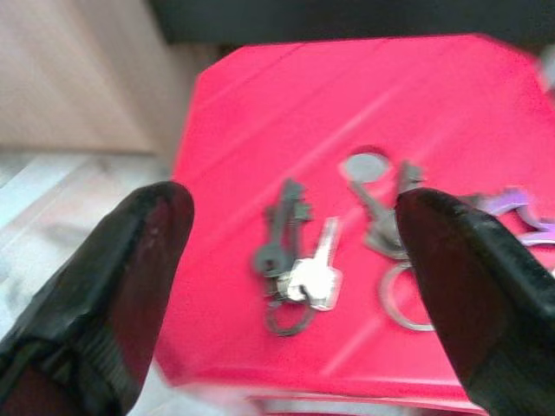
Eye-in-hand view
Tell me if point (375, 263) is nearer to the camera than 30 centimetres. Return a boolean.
true
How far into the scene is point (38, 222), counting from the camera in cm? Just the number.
79.8
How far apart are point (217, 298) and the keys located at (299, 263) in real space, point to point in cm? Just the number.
4.5
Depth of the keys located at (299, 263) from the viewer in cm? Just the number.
17.5
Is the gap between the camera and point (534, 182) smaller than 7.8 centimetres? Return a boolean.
false
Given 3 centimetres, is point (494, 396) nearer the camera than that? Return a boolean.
false
